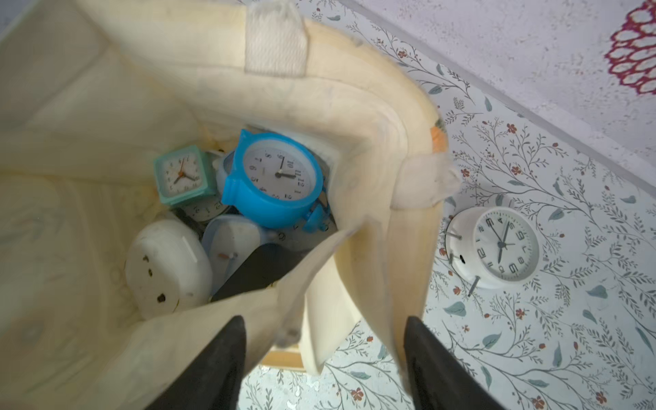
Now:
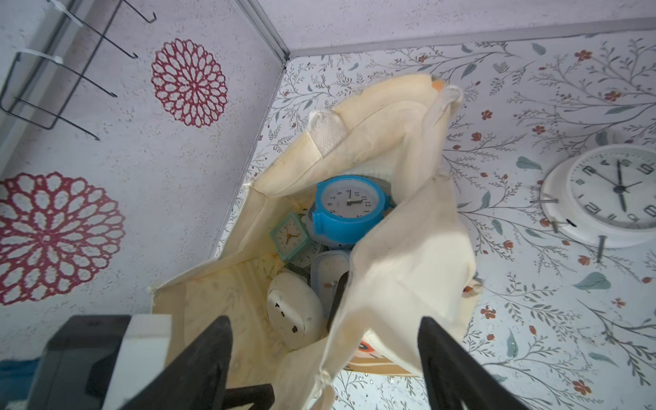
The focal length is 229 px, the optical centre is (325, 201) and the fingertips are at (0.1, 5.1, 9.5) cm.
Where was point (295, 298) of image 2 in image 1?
[178, 259]
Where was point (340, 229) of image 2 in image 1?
[259, 208]
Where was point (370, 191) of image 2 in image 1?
[308, 168]
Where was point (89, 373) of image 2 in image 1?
out of view
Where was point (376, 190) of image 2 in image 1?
[314, 169]
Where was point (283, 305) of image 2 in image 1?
[157, 261]
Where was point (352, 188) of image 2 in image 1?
[286, 155]
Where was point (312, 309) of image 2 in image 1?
[198, 279]
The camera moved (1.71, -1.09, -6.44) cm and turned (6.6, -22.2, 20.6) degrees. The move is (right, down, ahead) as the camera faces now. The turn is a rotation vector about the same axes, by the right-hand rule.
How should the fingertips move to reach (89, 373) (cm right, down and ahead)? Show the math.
Same point in image 1: out of view, so can't triangulate
Depth ≈ 10.1 cm
Right of the camera ≈ -10.4 cm
Down from the camera ≈ 7.1 cm
From the fingertips = (right, down, depth) - fingertips = (-10.4, 7.1, 10.1) - (0.1, 5.1, 9.5) = (-10.5, 2.0, 0.6) cm
Between the fingers? no
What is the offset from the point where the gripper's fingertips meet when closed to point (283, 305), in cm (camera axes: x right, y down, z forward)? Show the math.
Same point in image 1: (157, 261)
Lens distortion: small, but non-square pixels can throw off triangulation
Depth ≈ 34.0 cm
Right of the camera ≈ -6.1 cm
Down from the camera ≈ 14.4 cm
From the fingertips = (right, down, depth) - fingertips = (-6.1, 14.4, 34.0) - (0.1, 5.1, 9.5) = (-6.2, 9.3, 24.5) cm
Between the fingers? no
